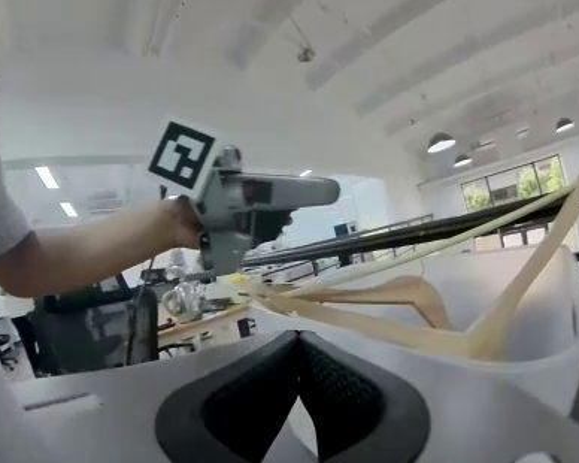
1. Given 4 ft, is the point at 163,36 nearer the camera than that?
No
2. Based on this photo, what's the distance between the point at 163,36 and the point at 245,223 in feet? Roughly is fine.
I get 9 ft.
3. which is deeper the point at 245,223 or the point at 443,78
I think the point at 443,78.
4. Checking: how far is the point at 284,69 from my camera right now in feet? Roughly is fine.
Its depth is about 10 ft.
5. What is the depth value of the point at 205,299 in feet? Roughly is fine.
5 ft, roughly.
6. So how far is the point at 226,235 from the point at 284,69 in feet? Roughly is fine.
About 12 ft apart.
7. Depth check: which is nearer the camera, the point at 226,235 or the point at 194,160?
The point at 194,160.
8. Now find how far the point at 205,299 is from the point at 194,160. (in feet) Roughly is fine.
Approximately 5 ft.
